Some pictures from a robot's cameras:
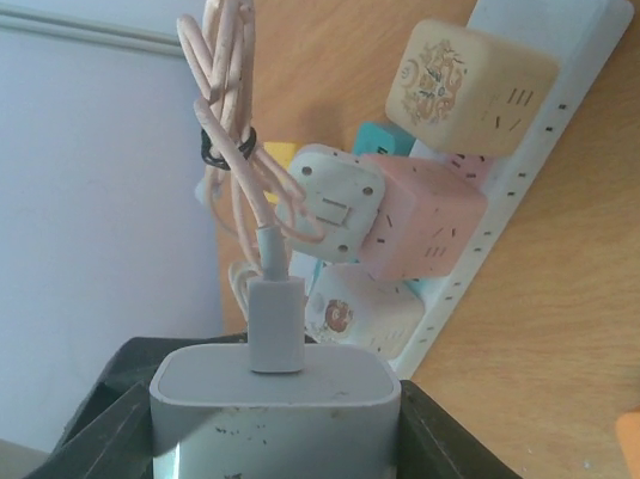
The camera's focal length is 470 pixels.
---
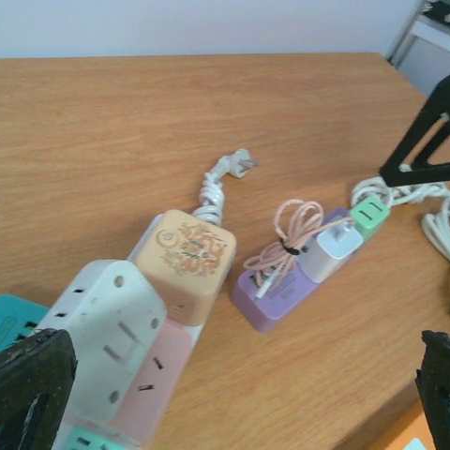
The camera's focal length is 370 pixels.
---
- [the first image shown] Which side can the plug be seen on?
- Right
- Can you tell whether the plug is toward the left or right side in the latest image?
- Right
